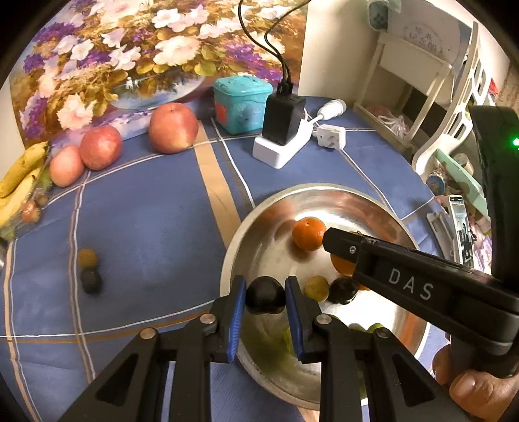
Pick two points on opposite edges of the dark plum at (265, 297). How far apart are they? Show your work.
Real span: about 2.4 cm
Endpoints: (265, 276), (265, 314)
Span in pixels = 314 - 276 = 38 px
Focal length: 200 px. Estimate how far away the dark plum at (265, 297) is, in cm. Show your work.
Distance = focal length * real span / span in pixels = 200 * 2.4 / 38 = 12.6 cm
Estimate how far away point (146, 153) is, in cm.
25.7
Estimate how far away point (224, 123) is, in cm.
29.0
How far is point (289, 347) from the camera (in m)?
0.137
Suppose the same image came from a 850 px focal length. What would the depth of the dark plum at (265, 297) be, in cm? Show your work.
Distance = focal length * real span / span in pixels = 850 * 2.4 / 38 = 53.7 cm
